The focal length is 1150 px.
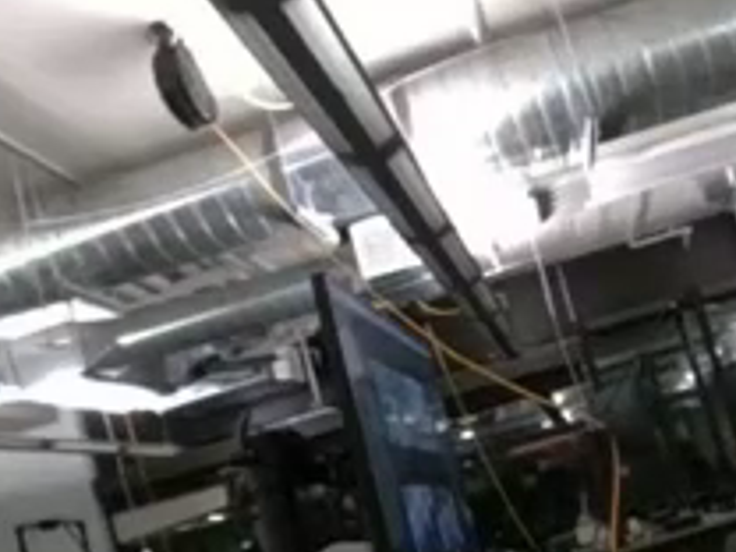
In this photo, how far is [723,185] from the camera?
15.419 ft

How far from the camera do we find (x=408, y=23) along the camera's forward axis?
3.490 meters

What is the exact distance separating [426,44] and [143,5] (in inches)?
35.02

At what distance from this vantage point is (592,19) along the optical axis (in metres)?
3.659

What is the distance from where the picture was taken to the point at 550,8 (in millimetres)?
3595

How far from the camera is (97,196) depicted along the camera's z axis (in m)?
3.991

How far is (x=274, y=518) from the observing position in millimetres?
1499

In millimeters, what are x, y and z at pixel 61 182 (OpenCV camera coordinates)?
(-1036, -311, 4019)

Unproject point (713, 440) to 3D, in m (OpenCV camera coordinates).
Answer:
(1.386, 0.661, 4.483)

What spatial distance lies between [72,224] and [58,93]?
575 mm

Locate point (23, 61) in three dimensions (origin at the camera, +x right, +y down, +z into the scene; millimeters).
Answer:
(-963, -593, 3344)

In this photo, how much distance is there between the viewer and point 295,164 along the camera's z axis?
12.788 feet

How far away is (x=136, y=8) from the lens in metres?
3.238

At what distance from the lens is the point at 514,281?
4862mm

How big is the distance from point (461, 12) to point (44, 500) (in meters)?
2.709
